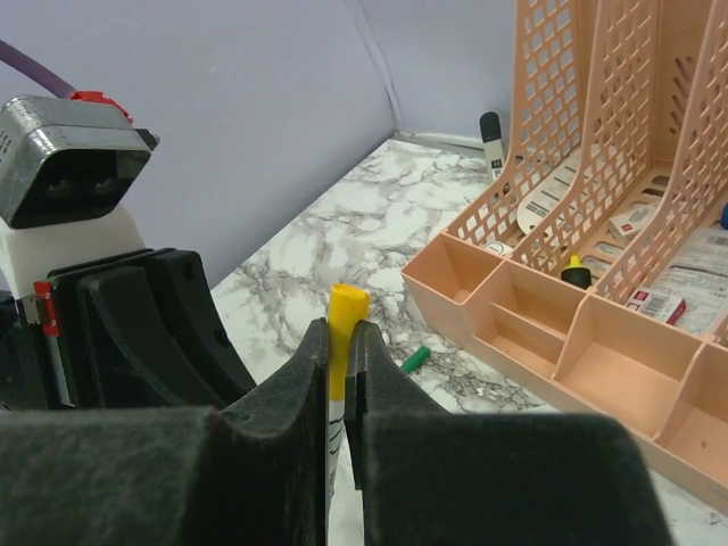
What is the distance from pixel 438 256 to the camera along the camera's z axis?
1.531ft

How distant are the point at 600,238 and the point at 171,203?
577 mm

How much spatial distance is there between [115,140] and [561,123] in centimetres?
49.4

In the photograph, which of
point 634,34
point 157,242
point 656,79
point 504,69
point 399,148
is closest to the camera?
point 634,34

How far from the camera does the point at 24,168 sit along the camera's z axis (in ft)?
0.45

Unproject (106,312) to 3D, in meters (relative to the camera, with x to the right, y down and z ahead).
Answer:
(-0.091, 0.013, 0.155)

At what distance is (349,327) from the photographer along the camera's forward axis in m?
0.14

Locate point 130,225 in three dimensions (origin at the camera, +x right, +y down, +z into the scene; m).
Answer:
(-0.103, -0.021, 0.194)

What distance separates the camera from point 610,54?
0.38m

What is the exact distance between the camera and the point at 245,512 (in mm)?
50

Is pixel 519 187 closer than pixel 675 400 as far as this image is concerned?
No

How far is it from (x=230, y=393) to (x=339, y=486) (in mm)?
270

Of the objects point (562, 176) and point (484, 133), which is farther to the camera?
point (484, 133)

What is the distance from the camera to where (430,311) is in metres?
0.46

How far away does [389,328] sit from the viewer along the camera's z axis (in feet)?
1.70

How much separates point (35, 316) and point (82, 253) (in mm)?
30

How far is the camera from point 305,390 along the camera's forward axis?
0.09 metres
